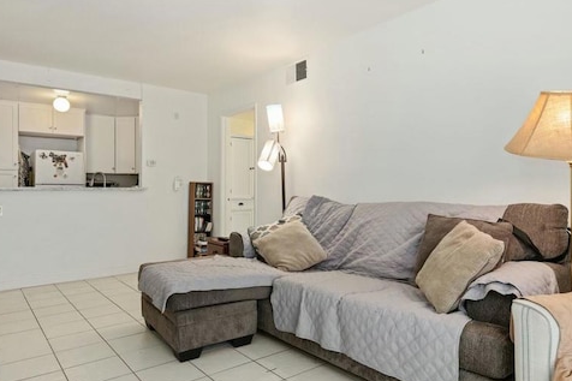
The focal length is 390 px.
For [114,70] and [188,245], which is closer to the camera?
[114,70]

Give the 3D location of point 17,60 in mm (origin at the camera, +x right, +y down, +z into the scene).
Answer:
(-2920, -1412, 4298)

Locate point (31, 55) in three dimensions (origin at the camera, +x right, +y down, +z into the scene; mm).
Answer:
(-2654, -1406, 4127)

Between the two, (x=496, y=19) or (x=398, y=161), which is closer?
(x=496, y=19)

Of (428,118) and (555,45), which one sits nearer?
(555,45)

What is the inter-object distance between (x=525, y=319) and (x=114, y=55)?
4216mm

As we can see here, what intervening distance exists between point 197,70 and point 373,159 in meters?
2.45

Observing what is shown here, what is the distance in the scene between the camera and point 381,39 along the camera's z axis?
327cm

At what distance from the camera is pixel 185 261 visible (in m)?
3.05

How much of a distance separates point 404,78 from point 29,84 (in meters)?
4.09

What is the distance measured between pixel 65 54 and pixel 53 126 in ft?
7.35

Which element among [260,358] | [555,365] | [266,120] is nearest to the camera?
[555,365]

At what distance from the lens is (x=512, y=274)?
1729mm

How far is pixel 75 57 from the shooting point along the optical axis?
13.6ft

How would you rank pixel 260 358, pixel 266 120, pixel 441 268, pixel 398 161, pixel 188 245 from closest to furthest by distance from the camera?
pixel 441 268, pixel 260 358, pixel 398 161, pixel 266 120, pixel 188 245

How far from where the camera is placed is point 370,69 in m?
3.36

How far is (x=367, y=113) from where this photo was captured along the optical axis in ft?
11.1

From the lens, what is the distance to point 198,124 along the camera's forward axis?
573 cm

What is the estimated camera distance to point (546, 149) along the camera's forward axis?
1781mm

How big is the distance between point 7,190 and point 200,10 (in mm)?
3017

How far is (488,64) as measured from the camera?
102 inches

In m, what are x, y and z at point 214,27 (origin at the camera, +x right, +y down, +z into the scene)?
(-0.61, -1.40, 3.36)

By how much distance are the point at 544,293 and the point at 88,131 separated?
250 inches
